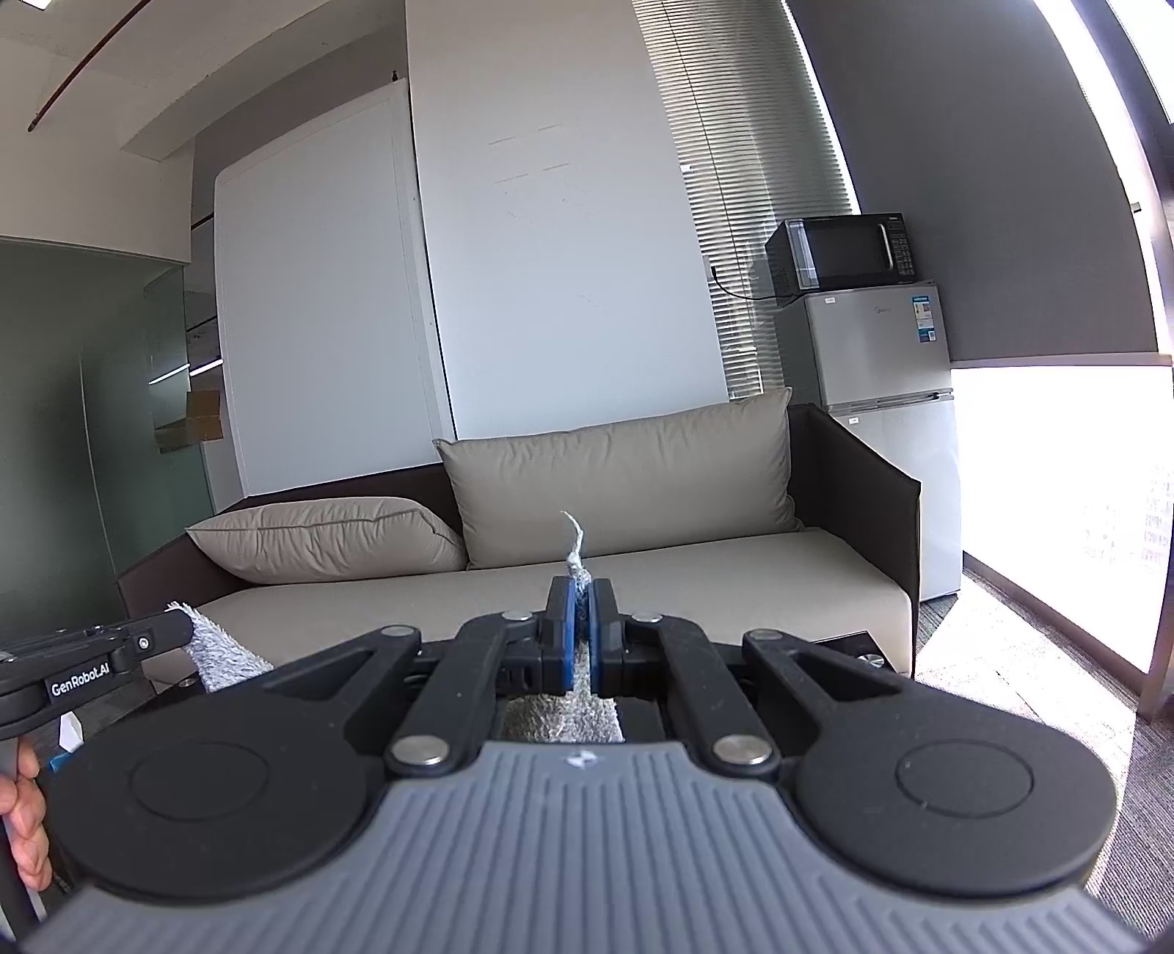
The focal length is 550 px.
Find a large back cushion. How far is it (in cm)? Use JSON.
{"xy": [698, 475], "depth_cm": 134.5}
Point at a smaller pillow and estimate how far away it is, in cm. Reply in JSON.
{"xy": [344, 538], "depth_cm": 147.5}
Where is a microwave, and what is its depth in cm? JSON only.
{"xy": [825, 253], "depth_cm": 139.4}
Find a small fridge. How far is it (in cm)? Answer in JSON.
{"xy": [866, 356], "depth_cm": 131.4}
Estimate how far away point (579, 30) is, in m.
1.473
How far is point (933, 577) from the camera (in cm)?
141.7
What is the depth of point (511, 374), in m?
1.736
